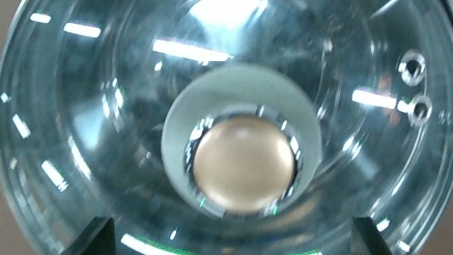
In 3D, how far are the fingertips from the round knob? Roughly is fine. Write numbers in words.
Thirty-one millimetres.
